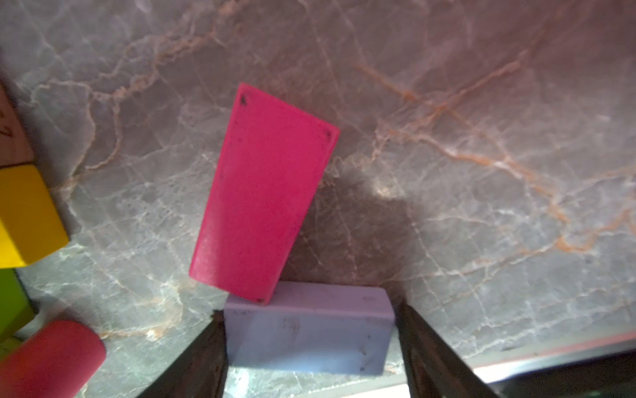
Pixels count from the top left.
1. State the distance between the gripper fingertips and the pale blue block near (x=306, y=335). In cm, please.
Around 1.5 cm, I'd say.
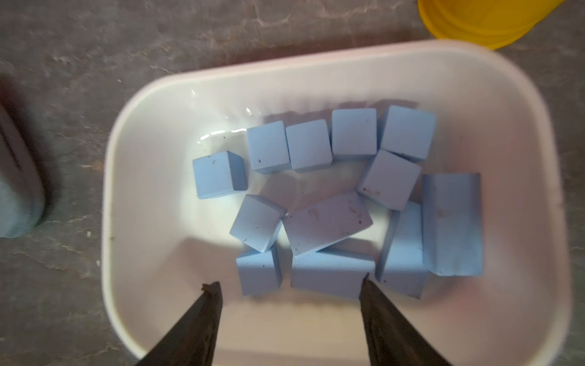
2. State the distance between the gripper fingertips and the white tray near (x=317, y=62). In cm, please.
Around 11.4 cm, I'd say.
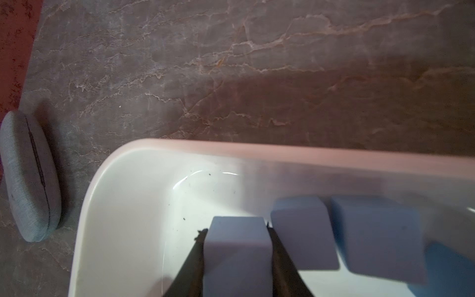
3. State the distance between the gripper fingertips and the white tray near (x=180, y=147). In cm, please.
Around 5.8 cm, I'd say.
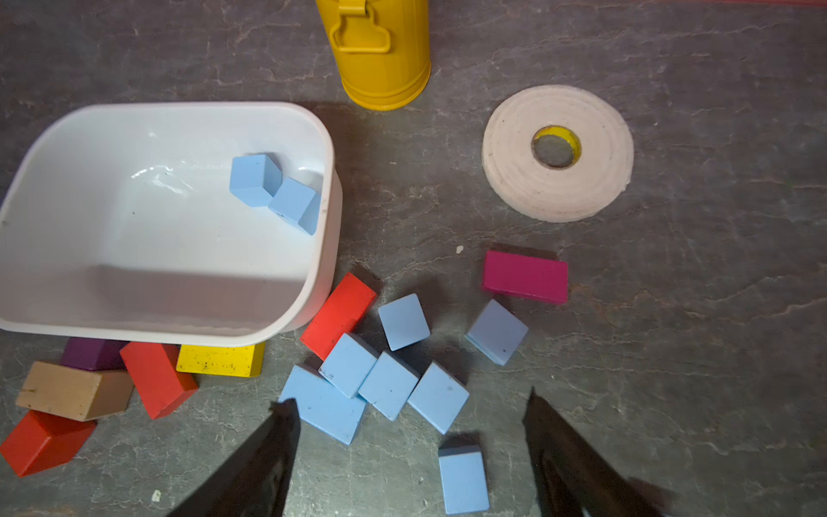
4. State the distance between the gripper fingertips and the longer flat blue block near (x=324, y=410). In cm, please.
Around 13.6 cm, I'd say.
